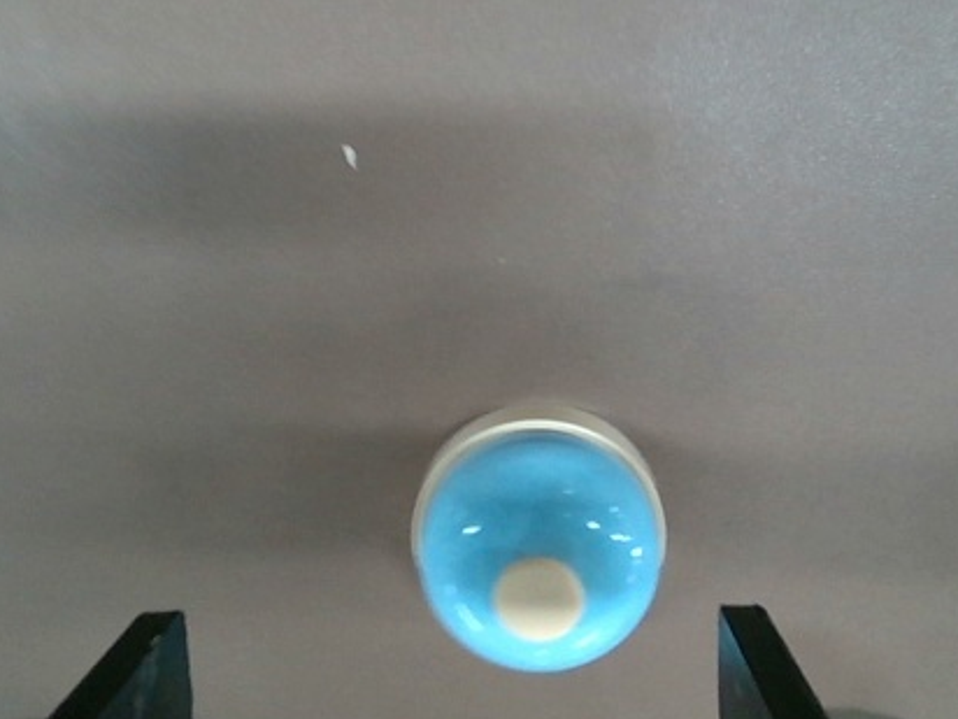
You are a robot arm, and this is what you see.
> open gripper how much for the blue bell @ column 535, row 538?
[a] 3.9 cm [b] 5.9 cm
b
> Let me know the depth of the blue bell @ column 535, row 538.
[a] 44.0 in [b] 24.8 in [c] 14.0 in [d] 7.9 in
d
